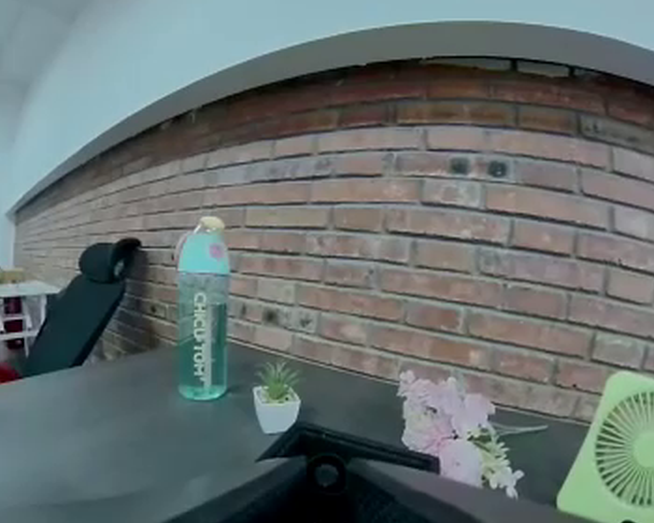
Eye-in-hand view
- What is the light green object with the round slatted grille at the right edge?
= A small fan
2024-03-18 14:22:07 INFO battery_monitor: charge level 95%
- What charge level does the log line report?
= 95%
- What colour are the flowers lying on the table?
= The flowers are mostly pale pink.
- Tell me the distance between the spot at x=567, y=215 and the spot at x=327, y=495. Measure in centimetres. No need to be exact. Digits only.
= 58
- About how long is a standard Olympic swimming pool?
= 50 metres
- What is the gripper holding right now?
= Nothing
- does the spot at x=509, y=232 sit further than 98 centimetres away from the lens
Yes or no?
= no
